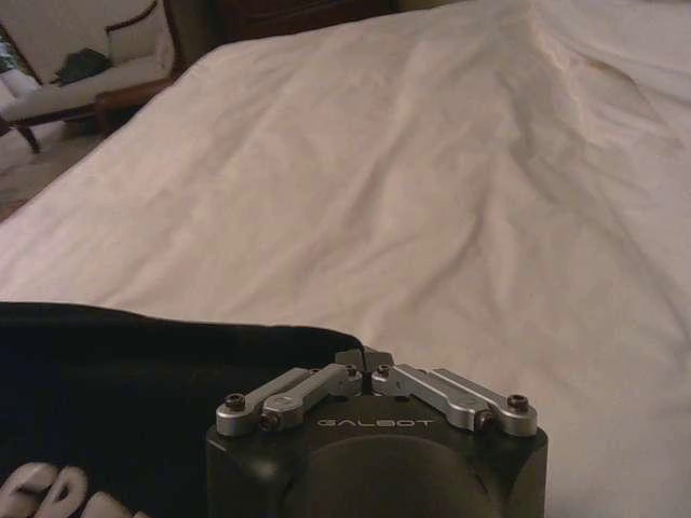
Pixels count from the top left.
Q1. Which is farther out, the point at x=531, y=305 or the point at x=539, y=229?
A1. point at x=539, y=229

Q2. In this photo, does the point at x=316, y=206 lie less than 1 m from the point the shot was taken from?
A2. yes

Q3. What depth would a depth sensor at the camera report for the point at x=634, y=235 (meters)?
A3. 0.405

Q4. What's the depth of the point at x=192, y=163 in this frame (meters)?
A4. 0.730

